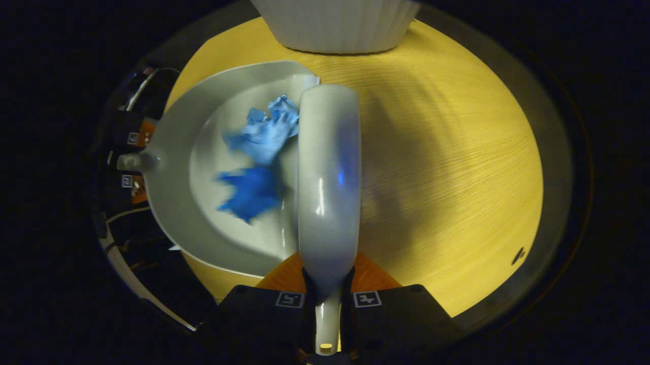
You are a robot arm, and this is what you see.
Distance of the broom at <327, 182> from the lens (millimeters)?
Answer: About 83 millimetres.
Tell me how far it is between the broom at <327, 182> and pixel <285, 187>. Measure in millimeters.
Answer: About 71 millimetres.
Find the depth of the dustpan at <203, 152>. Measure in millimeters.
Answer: About 145 millimetres.
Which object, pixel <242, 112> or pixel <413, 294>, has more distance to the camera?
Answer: Pixel <242, 112>.
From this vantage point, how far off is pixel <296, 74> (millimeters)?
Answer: About 132 millimetres.
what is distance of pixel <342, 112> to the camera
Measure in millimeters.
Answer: About 84 millimetres.
